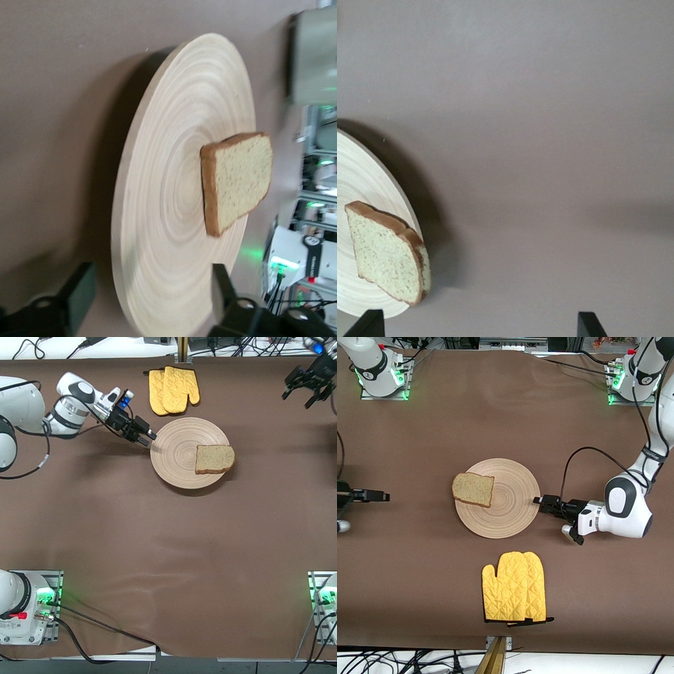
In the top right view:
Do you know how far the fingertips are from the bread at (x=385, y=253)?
28.2 centimetres.
